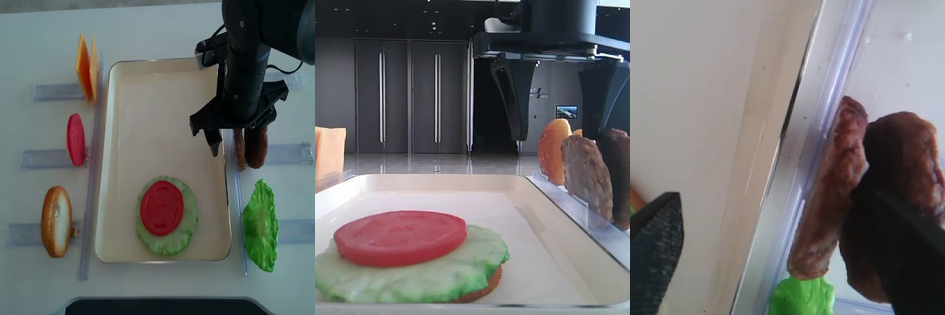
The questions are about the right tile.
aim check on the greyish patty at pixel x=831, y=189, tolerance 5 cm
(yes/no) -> Yes
